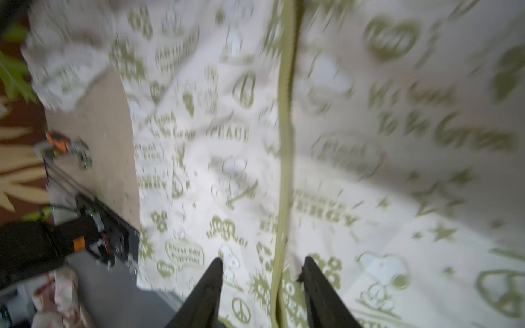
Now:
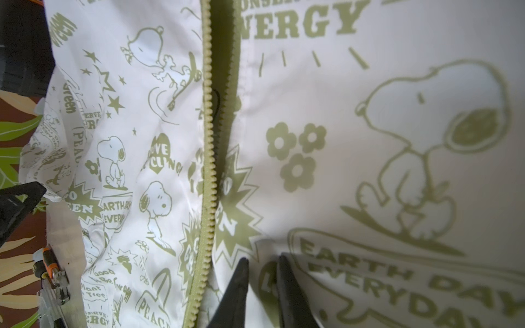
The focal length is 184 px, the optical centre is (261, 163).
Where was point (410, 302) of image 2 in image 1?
out of view
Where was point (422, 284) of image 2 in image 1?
out of view
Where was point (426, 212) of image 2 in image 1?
out of view
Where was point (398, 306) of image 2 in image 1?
out of view
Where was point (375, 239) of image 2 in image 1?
out of view
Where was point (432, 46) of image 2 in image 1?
out of view
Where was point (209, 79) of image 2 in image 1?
out of view
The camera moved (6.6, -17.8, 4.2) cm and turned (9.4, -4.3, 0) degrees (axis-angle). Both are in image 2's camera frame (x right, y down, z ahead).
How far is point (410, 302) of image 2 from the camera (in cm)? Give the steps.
Same point in image 1: out of view, so can't triangulate
Depth ≈ 6.3 cm
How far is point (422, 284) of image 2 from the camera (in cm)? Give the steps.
Same point in image 1: out of view, so can't triangulate
Depth ≈ 6.1 cm
